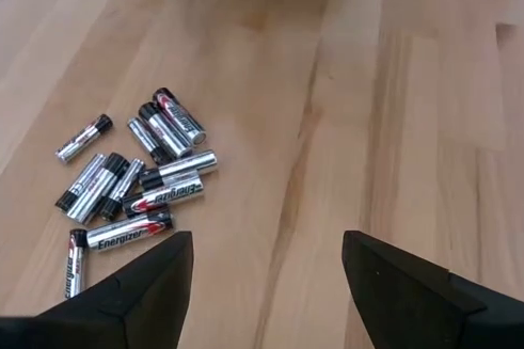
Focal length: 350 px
1. Is a left pan the correct fix for the silver-and-black battery at [82, 210] being off-centre? Format: JSON
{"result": "yes"}
2. Would pulling the small battery at [187, 125] toward the silver-and-black battery at [82, 210] mean dragging it to the left in the image? Format: JSON
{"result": "yes"}
